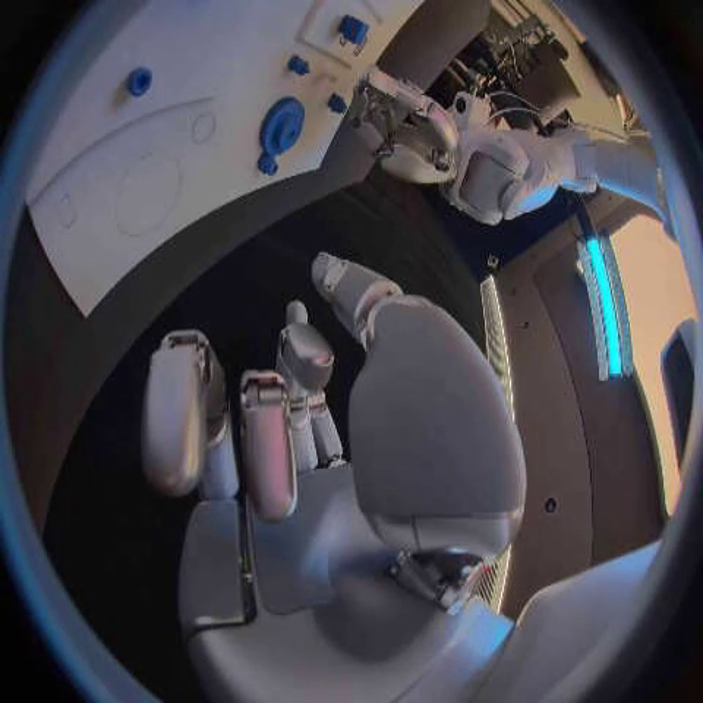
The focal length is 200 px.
> is the camera less than 69 cm away from point 491,248
Write 1 for yes and 0 for no.
0
> Need to know how much deeper point 489,327 is than point 320,155. No need to be exact.
Roughly 122 cm
> Please report the distance between the lens and point 353,142. No need to be exact.
Roughly 34 cm
> How far away does point 295,182 sit from the point where this was shot? No need to be exact.
Roughly 30 cm
